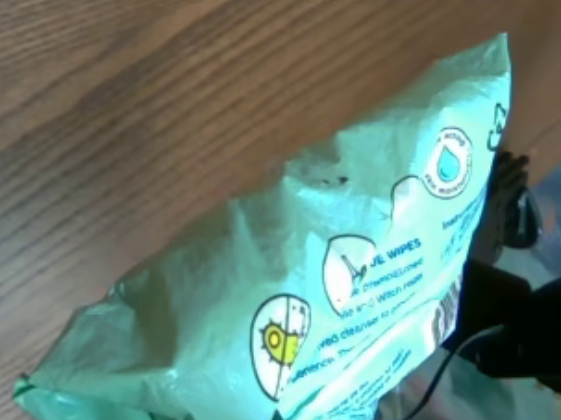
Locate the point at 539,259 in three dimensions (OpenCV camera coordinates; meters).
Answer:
(0.431, 0.085, 1.072)

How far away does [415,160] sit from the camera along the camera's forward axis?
10.5 cm

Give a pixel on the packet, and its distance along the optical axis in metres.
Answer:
[352,293], 0.094 metres

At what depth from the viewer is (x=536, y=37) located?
1.603ft

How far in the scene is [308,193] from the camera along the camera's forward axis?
3.76 inches

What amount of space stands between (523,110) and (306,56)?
0.261 metres

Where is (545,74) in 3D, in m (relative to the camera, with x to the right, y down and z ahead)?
(0.213, -0.110, 0.521)

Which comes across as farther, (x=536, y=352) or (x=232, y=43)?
(x=536, y=352)

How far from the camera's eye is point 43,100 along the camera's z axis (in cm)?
22.9

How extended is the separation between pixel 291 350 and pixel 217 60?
22.1 cm

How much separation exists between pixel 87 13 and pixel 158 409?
19.9cm

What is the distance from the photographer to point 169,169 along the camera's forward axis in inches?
11.13

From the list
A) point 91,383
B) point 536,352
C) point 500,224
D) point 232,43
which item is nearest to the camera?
point 91,383

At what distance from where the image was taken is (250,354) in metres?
0.078

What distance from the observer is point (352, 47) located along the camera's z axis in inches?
13.64

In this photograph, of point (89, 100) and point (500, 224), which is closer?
point (89, 100)

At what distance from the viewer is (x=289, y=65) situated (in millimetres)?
317

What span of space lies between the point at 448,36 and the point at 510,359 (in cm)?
20.6
